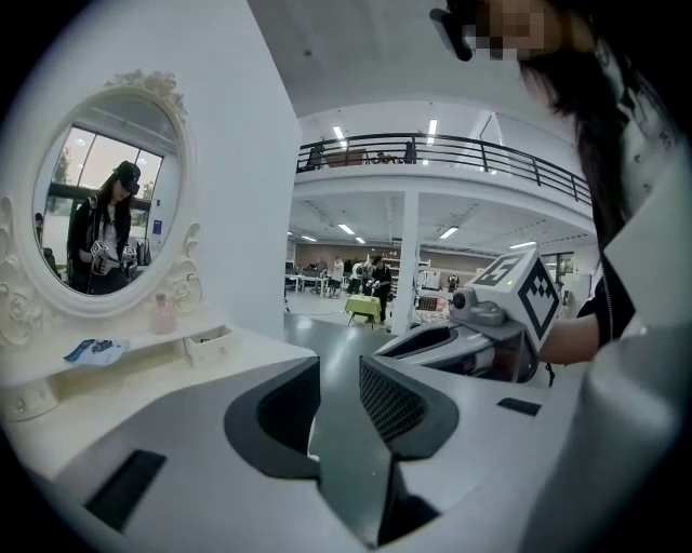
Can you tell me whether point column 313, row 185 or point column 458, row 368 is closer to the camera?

Point column 458, row 368

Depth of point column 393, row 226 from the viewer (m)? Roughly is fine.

4.5 m

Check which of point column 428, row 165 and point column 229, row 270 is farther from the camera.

Point column 428, row 165

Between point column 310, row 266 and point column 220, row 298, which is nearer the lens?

Point column 220, row 298

